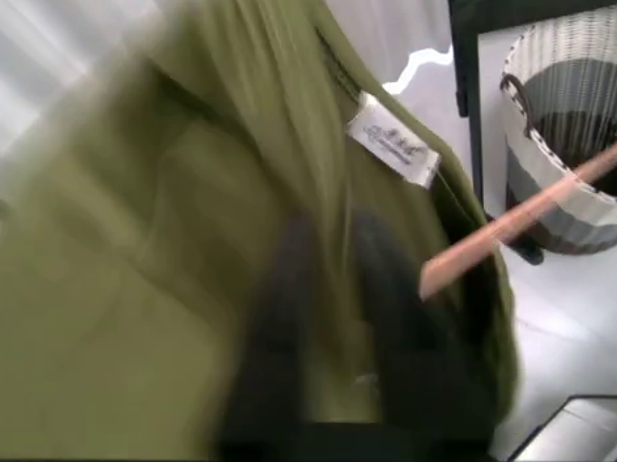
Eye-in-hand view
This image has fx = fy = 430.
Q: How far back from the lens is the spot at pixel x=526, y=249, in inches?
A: 45.8in
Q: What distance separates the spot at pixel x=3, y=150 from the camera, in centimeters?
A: 99.3cm
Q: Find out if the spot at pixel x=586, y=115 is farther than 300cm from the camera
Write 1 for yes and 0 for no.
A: 0
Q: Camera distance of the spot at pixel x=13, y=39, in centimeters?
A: 87.0cm
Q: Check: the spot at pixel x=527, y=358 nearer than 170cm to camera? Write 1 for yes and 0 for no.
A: 1
